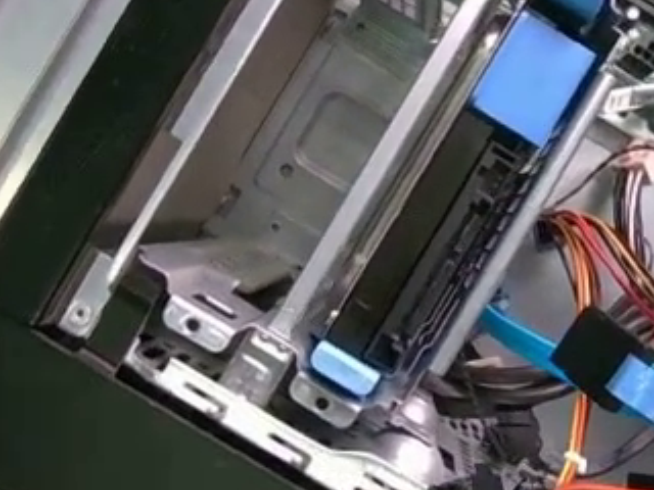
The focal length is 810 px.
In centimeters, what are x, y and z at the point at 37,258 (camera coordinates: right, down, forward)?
(-6.3, 0.3, 18.8)

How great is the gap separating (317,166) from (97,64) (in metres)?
0.175

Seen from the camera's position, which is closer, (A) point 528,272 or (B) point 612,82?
(B) point 612,82

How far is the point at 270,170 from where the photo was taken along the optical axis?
0.354 m

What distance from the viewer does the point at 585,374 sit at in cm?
14.5

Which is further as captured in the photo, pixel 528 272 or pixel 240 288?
pixel 528 272

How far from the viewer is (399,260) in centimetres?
19.9

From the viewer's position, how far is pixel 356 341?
201mm

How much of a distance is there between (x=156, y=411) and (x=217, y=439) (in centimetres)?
1.5

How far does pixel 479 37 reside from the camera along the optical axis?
0.202 meters

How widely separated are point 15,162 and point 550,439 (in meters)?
0.263

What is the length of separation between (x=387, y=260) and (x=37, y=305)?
3.14 inches

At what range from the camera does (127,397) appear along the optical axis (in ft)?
0.613

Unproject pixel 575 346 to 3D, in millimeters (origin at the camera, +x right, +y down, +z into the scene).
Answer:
(47, 19, 149)

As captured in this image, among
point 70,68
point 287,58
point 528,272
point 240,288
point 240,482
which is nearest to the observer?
point 240,482

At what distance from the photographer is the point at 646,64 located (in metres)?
0.310

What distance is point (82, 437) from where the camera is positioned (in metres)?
0.189

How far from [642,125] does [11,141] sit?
0.276 metres

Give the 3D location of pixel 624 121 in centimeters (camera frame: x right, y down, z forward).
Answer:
(12.7, -5.3, 33.2)

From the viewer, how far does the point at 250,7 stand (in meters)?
0.187

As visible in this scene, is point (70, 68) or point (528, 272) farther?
point (70, 68)

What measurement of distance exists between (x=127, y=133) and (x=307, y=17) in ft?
0.480

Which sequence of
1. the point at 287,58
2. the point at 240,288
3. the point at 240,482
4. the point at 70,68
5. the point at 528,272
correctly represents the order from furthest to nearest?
the point at 70,68 → the point at 528,272 → the point at 287,58 → the point at 240,288 → the point at 240,482
